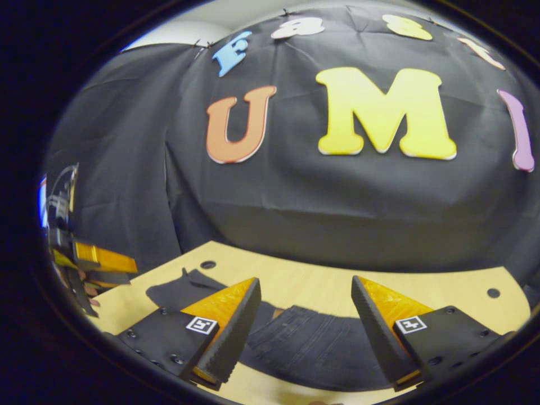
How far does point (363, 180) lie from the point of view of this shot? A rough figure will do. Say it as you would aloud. Thirty-nine centimetres
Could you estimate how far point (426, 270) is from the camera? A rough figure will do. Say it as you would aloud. Thirty-four centimetres
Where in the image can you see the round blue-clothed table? No round blue-clothed table visible
